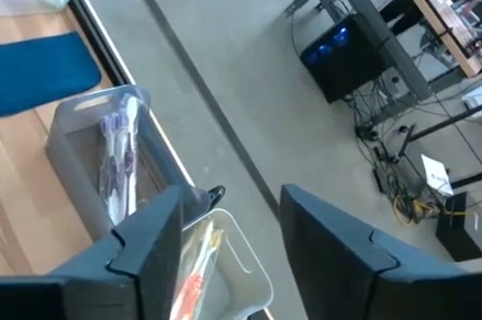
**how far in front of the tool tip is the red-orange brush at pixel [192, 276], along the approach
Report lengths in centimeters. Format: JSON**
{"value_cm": 24.9}

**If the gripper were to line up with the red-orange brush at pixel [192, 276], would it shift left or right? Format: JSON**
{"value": "left"}

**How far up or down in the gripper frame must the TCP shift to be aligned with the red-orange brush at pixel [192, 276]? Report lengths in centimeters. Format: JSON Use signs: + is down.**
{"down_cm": 24.5}

